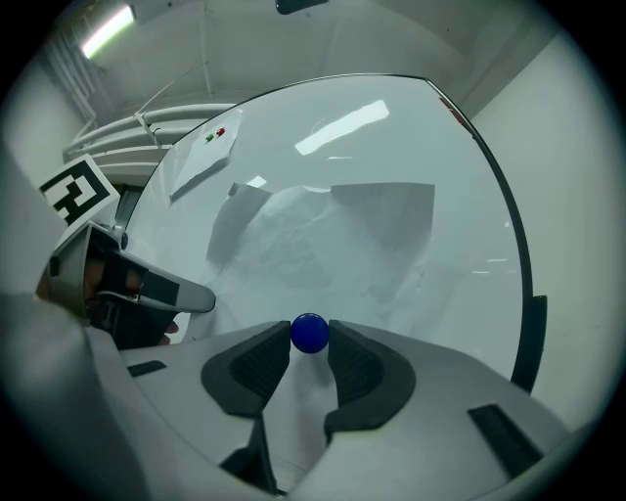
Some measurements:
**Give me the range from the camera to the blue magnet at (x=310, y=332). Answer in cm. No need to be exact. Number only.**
10

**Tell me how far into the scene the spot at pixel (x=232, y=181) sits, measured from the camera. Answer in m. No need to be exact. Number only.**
0.21

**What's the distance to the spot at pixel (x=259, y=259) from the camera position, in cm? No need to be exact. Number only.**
14

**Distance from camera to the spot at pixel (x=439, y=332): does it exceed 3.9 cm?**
Yes.

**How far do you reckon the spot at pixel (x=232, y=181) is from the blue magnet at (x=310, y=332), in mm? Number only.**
238

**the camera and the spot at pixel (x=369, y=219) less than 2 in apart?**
No.

